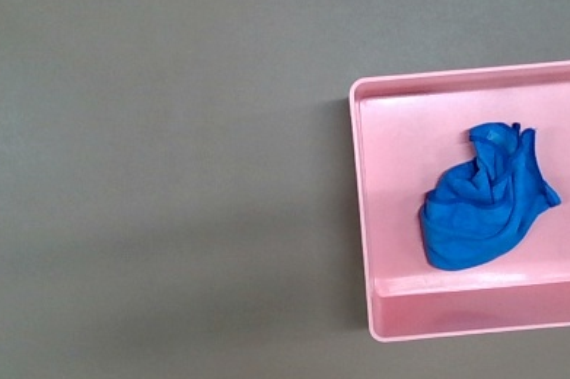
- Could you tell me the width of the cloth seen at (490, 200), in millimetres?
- Approximately 103 millimetres.
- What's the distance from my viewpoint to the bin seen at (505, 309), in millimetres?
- That's 567 millimetres.
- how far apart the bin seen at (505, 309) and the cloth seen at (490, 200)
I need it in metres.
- Around 0.111 metres.
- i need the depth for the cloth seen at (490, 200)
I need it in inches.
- That's 22.6 inches.
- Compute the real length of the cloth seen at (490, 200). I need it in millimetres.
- Approximately 154 millimetres.
